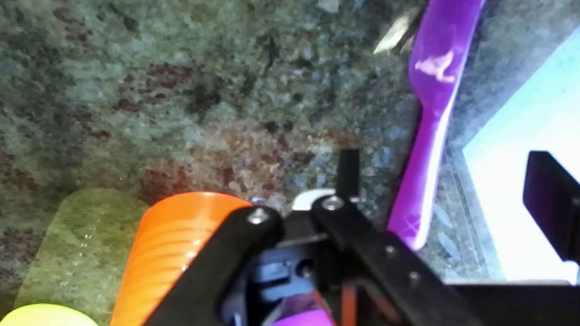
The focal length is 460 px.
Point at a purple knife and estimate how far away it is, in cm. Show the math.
Location: (439, 84)
Edge pixels: (408, 65), (460, 79)
Size in pixels = sqrt((460 - 408)^2 + (79 - 65)^2) = 54 px
Real size ≈ 2.2 cm
Distance from the camera = focal length * real size / size in pixels = 460 * 2.2 / 54 = 18.7 cm
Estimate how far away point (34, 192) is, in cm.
22.9
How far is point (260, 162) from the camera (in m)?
0.223
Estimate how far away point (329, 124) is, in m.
0.212
